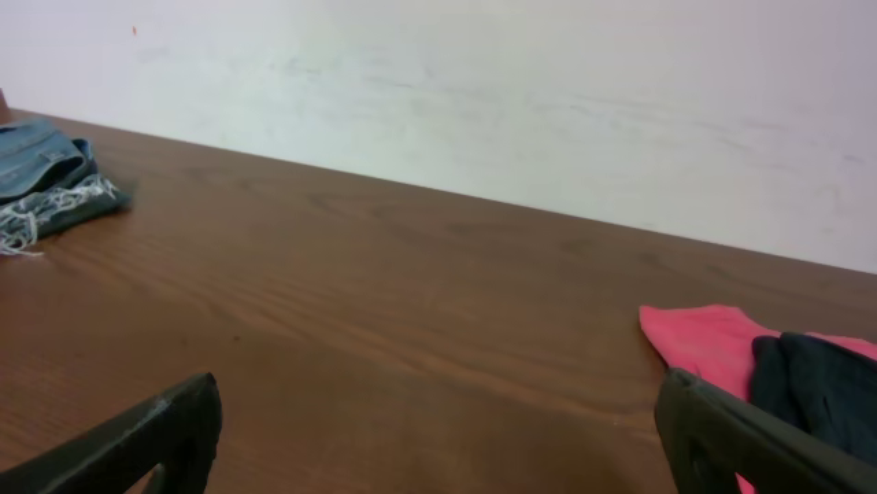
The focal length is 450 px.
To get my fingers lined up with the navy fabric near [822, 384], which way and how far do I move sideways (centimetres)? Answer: Measured left/right from the fingertips, the navy fabric near [822, 384] sits 26.0 centimeters to the right.
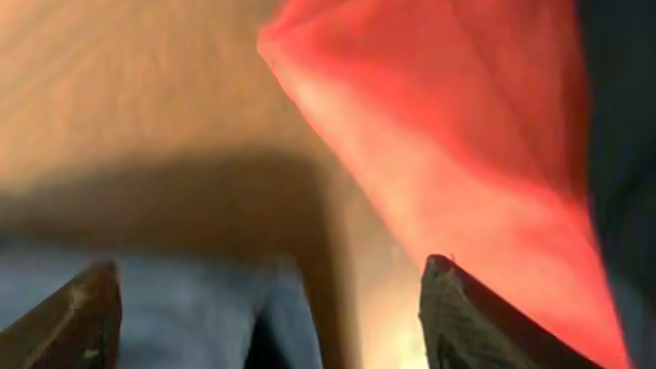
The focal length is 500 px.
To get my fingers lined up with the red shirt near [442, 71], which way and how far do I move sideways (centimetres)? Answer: Measured left/right from the fingertips, the red shirt near [442, 71] sits 4.6 centimeters to the right.
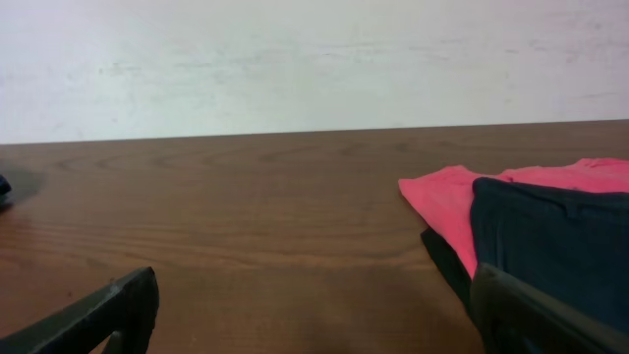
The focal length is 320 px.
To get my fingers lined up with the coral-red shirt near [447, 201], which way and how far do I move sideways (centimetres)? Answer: Measured left/right from the fingertips, the coral-red shirt near [447, 201] sits 15.6 centimeters to the right.
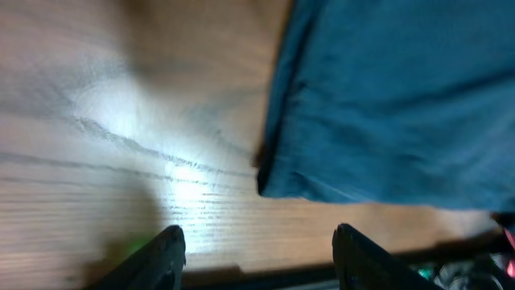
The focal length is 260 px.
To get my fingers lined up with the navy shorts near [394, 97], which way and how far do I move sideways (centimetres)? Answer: Measured left/right from the fingertips, the navy shorts near [394, 97] sits 11.9 centimeters to the right.
